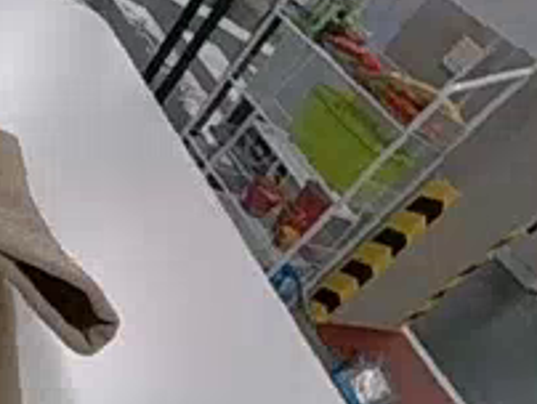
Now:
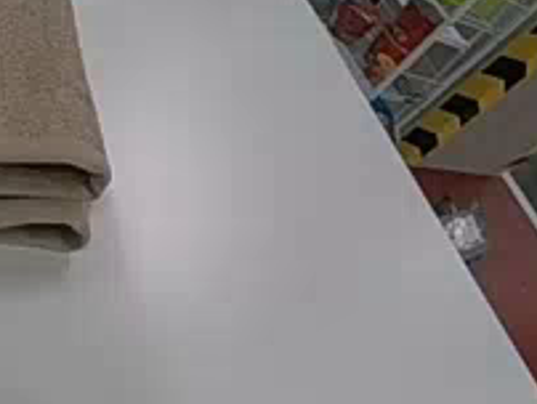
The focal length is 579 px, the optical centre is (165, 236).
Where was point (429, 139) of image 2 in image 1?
[333, 298]
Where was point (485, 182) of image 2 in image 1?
[387, 336]
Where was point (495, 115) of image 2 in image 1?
[387, 278]
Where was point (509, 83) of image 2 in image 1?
[394, 250]
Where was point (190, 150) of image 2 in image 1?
[138, 330]
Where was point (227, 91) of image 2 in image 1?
[163, 281]
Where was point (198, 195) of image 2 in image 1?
[145, 366]
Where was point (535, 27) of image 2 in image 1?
[409, 206]
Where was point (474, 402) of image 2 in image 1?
out of view
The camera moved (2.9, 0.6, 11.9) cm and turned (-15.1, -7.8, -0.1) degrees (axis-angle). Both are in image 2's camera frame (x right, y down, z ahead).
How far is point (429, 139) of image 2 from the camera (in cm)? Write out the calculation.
Match in image 1: (333, 298)
Lens distortion: small
With the camera's turn undone = (333, 298) rotated by (15.1, 7.8, 0.1) degrees = (424, 144)
Disparity in x = 424 - 429 = -5 px, too small to triangulate
Estimated depth ≈ 223.9 cm
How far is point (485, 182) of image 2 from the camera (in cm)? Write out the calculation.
Match in image 1: (387, 336)
Lens distortion: small
With the camera's turn undone = (387, 336) rotated by (15.1, 7.8, 0.1) degrees = (480, 184)
Disparity in x = 480 - 485 = -5 px, too small to triangulate
Estimated depth ≈ 275.8 cm
